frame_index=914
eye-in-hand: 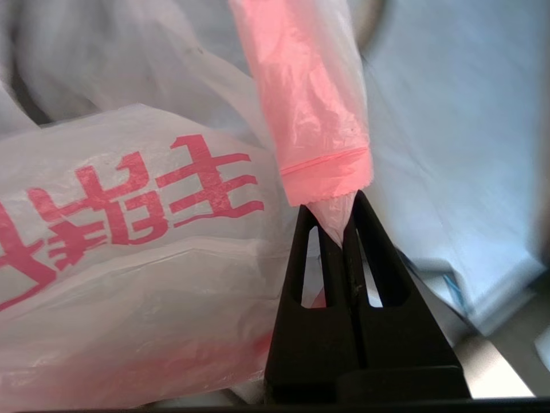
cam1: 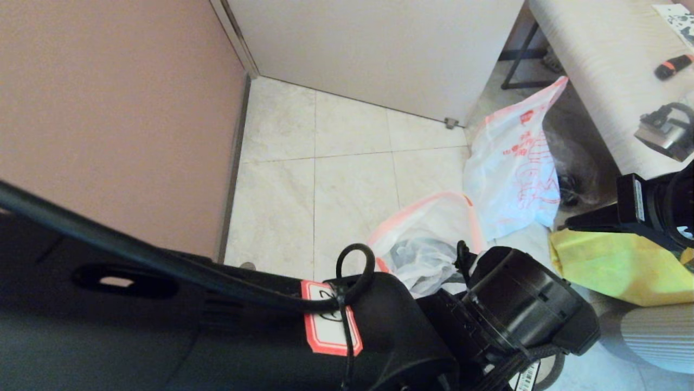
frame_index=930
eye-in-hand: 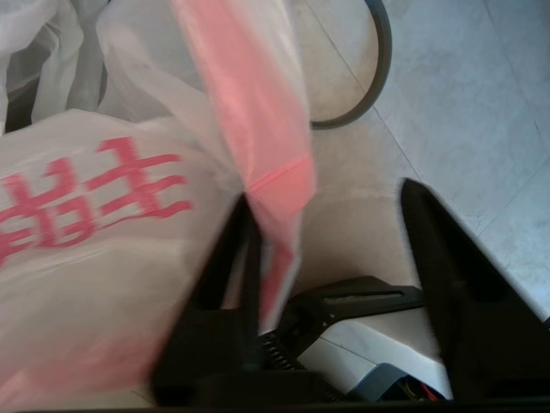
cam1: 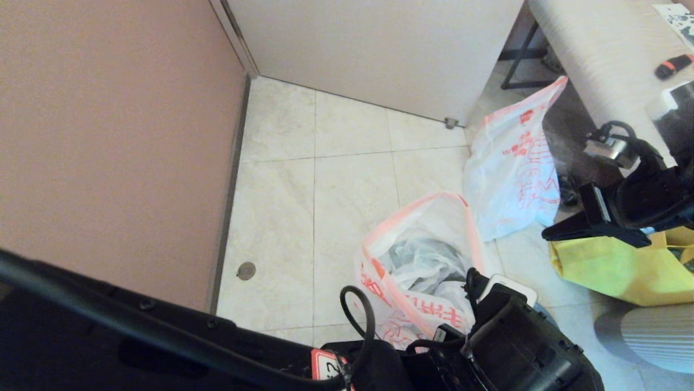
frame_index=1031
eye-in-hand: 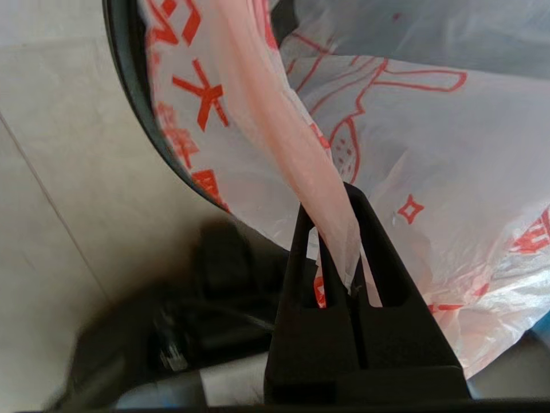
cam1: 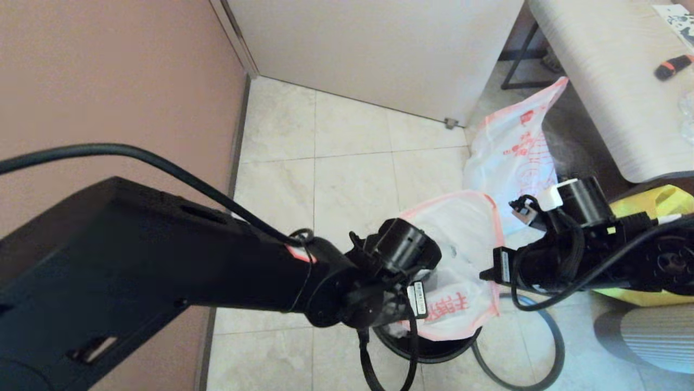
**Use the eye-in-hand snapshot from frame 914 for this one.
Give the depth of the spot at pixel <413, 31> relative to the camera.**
I'd estimate 0.641 m.

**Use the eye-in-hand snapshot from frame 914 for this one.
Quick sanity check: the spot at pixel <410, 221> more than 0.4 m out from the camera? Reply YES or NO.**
YES

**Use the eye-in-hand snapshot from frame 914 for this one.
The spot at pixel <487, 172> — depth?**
Maybe 0.838 m.

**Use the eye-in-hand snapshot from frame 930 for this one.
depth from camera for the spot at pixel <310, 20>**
Roughly 0.577 m.

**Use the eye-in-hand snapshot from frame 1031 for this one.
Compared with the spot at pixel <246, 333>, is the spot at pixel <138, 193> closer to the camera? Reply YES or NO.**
NO

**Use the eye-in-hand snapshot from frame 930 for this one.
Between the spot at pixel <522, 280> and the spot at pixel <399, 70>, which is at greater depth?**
I'd go with the spot at pixel <522, 280>.

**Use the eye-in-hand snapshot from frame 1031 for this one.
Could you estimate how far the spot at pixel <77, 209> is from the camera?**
0.517 m, roughly.

